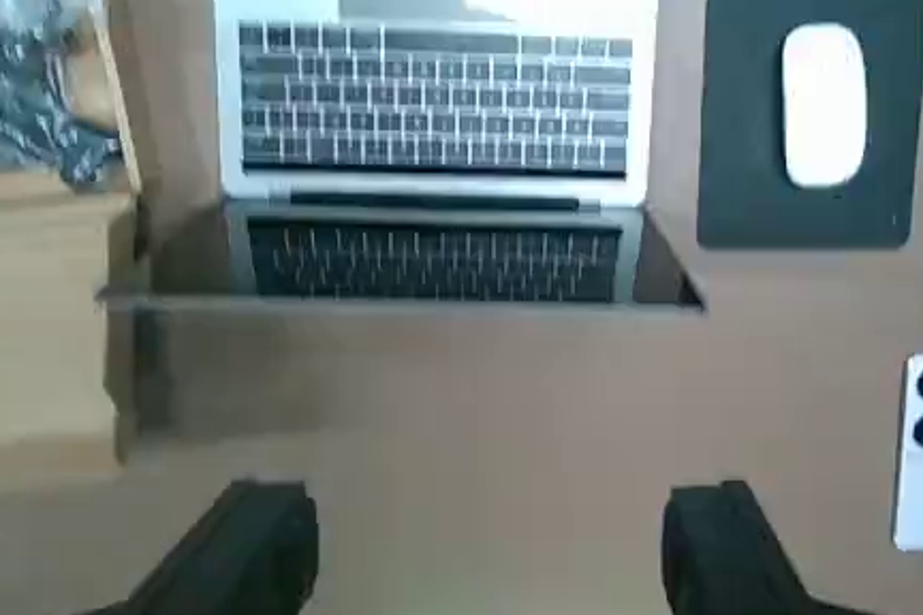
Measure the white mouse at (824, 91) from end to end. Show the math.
Physical size ≈ 11.5 cm
Edge pixels: (824, 24), (824, 186)
Size in pixels = 186 − 24 = 162 px
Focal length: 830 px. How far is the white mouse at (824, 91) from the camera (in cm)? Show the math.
Distance = focal length × physical size ÷ size in pixels = 830 × 11.5 ÷ 162 = 58.9 cm
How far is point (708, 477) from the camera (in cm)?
65.8
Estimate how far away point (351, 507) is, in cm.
64.9
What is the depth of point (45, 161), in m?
0.560
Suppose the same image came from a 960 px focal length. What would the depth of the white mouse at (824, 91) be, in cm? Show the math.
Distance = focal length × physical size ÷ size in pixels = 960 × 11.5 ÷ 162 = 68.1 cm
